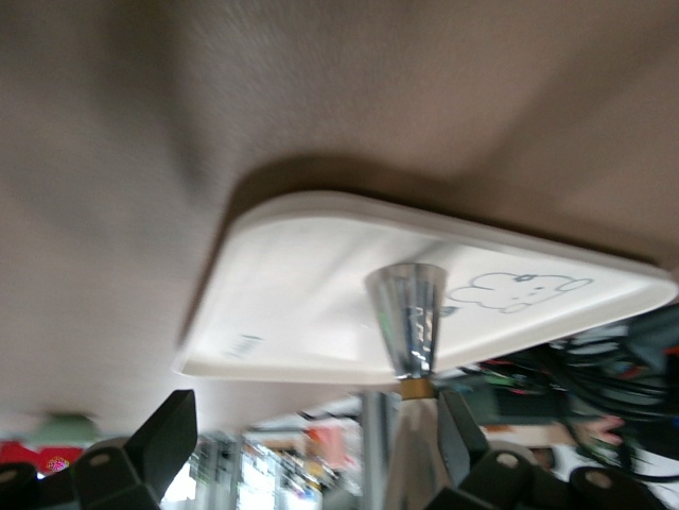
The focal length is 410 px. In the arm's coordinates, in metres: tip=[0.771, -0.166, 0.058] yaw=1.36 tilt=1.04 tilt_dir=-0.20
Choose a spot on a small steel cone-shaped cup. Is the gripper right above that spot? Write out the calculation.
Small steel cone-shaped cup: at (406, 291)
Going straight down, the gripper lands at: (314, 275)
Offset right in the image ≈ 0.042 m
Offset up in the image ≈ 0.001 m
Image right, in the arm's axes = (cos(yaw), sin(yaw)) = (cos(1.36), sin(1.36)) = (0.209, 0.978)
Image up, in the arm's axes = (-sin(yaw), cos(yaw)) = (-0.978, 0.209)
Move = offset right × image right + offset up × image up = 0.042 × (0.209, 0.978) + 0.001 × (-0.978, 0.209) = (0.008, 0.041) m
New position = tip + move = (0.771, -0.166) + (0.008, 0.041) = (0.779, -0.125) m
Length of the move = √(0.008² + 0.041²) = 0.042 m
Lined up (within 0.02 m)? 0.042 ≥ 0.02, so no
